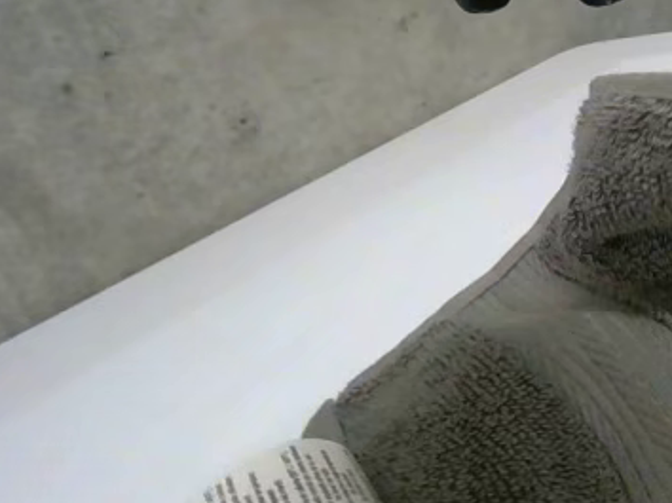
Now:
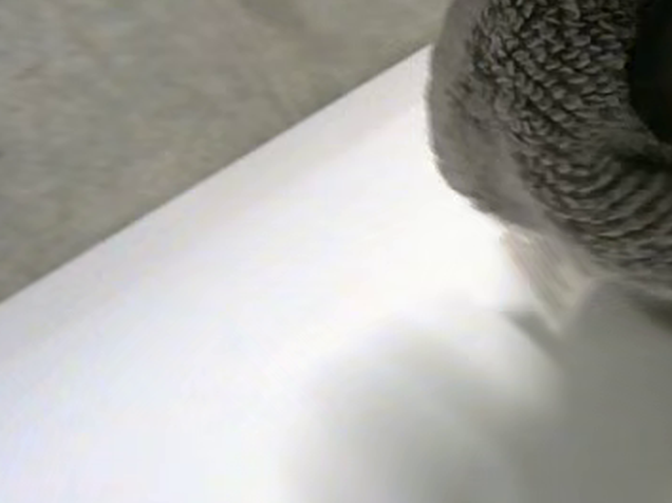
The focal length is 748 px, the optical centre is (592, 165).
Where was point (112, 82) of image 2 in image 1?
out of view
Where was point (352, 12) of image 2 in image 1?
[119, 190]
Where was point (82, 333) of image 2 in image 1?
out of view
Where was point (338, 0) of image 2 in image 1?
[101, 176]
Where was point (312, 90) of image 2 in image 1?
[50, 287]
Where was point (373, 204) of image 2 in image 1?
[53, 492]
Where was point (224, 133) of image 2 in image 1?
out of view
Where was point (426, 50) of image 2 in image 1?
[214, 236]
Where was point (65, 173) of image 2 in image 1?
out of view
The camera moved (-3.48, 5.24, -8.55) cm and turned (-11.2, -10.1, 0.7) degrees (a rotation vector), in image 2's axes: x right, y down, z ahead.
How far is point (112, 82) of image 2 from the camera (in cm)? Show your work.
In image 1: out of view, so can't triangulate
Depth ≈ 61.1 cm
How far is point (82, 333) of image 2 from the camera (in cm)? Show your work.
In image 1: out of view, so can't triangulate
Depth ≈ 46.7 cm
